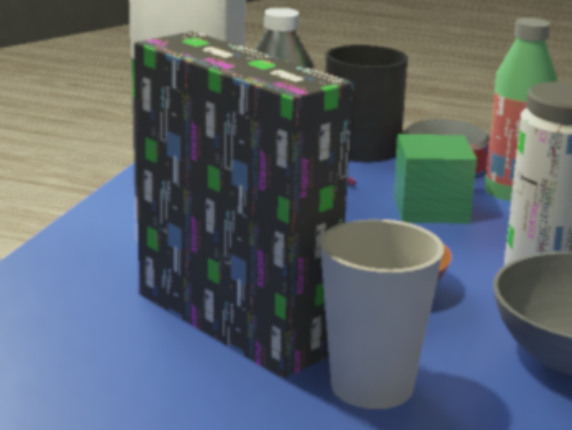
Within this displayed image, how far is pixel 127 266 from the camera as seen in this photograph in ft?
2.95

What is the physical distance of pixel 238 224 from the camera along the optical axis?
0.74 metres

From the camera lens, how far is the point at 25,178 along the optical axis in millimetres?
2721

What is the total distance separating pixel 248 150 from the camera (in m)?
0.72

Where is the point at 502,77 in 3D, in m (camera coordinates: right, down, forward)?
(0.192, -0.122, 1.010)

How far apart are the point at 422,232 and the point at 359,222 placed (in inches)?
1.61

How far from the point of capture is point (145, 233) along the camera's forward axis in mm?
827

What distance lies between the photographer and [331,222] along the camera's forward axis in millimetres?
736

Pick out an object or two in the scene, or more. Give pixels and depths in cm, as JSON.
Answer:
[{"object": "box", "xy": [238, 192], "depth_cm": 73.6}, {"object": "mug", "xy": [372, 97], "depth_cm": 109.4}]

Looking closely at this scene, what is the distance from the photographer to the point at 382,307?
2.247 feet

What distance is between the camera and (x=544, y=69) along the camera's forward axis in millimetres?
999

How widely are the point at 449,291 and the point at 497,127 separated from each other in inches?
8.50

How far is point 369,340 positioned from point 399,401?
0.179ft

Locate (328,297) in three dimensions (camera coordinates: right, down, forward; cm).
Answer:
(2.6, 5.1, 70.8)

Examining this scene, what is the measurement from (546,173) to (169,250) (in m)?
0.28
